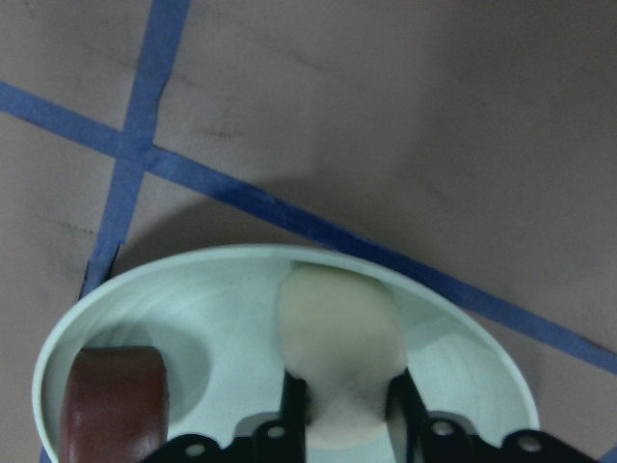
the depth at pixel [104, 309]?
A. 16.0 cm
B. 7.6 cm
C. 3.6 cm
A.
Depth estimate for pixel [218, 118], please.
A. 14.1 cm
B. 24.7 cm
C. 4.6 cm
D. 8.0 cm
A.
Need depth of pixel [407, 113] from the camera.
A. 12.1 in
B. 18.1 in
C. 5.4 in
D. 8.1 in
C.
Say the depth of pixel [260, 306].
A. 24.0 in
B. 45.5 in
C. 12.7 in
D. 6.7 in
D.
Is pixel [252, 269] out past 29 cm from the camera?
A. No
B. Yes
A.
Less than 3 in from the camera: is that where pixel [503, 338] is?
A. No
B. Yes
A.
